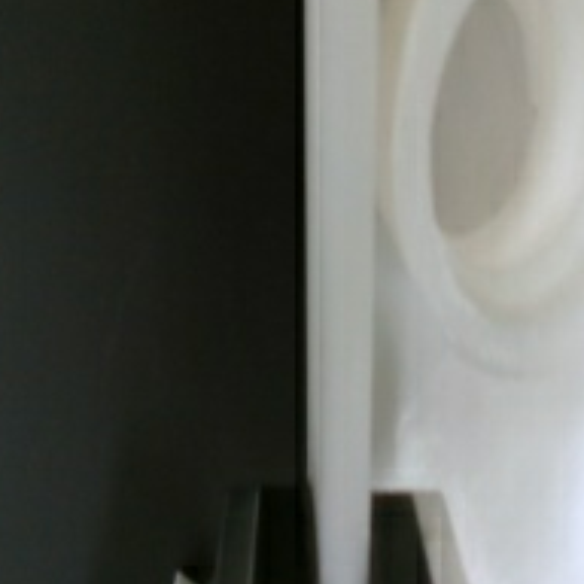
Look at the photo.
The depth of the point at x=275, y=126 is 142 mm.
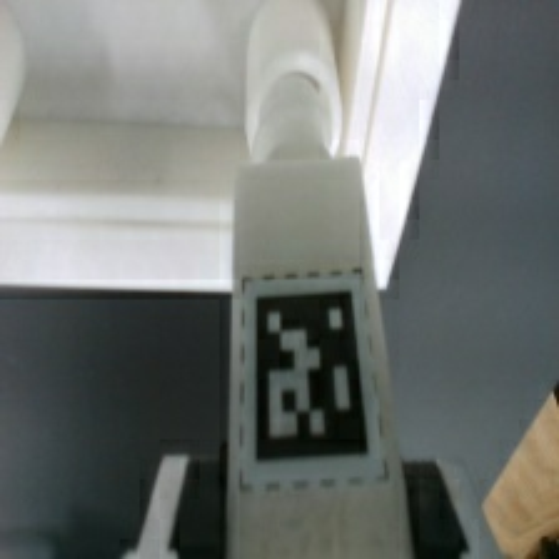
The depth of the point at x=230, y=303 is 217 mm.
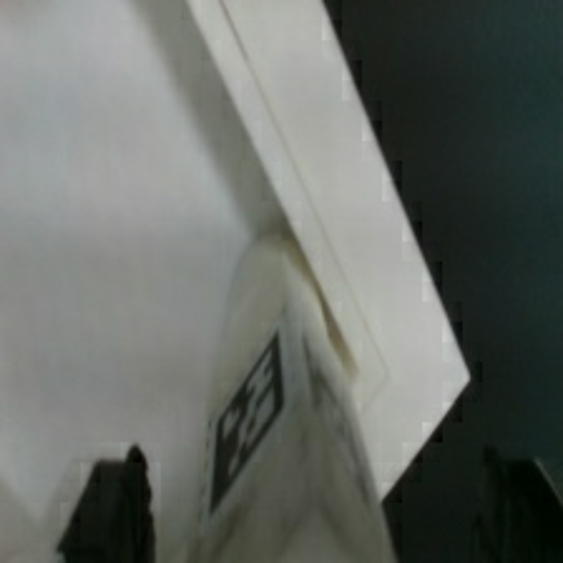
The depth of the point at x=390, y=310 is 128 mm.
